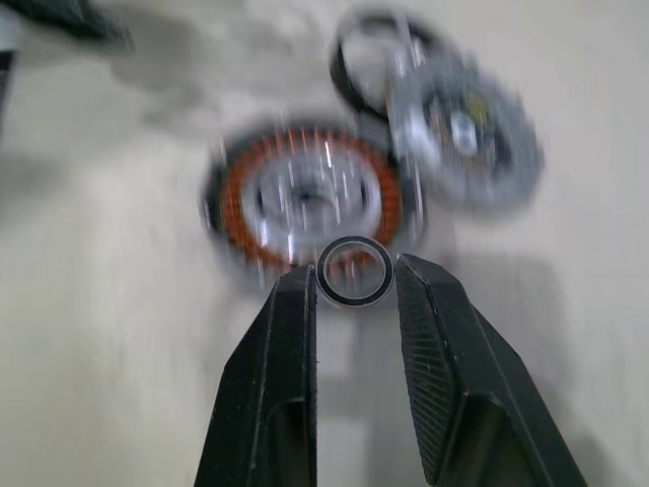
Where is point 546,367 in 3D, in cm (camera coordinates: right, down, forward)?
(8.6, 4.7, 15.1)

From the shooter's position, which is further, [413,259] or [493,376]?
[413,259]

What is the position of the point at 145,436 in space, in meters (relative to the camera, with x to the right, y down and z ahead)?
(-0.060, 0.067, 0.138)

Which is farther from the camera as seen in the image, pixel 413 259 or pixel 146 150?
pixel 146 150

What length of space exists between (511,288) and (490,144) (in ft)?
0.255

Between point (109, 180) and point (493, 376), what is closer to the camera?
point (493, 376)

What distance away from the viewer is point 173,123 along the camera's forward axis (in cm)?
22.4

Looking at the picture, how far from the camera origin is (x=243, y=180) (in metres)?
0.182

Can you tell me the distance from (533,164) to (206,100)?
18.4 cm

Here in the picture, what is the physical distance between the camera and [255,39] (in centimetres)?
26.8

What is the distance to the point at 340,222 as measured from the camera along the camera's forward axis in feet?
0.567

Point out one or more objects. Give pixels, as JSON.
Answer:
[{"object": "small metal ring", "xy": [353, 270]}]

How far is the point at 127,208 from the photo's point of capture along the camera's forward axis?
0.628 ft

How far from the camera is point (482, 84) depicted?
218 millimetres

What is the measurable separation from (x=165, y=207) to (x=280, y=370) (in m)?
0.148

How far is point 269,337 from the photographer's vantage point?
0.071 m

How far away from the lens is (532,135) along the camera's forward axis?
0.701 feet

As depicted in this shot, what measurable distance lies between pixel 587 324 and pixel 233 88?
219 mm
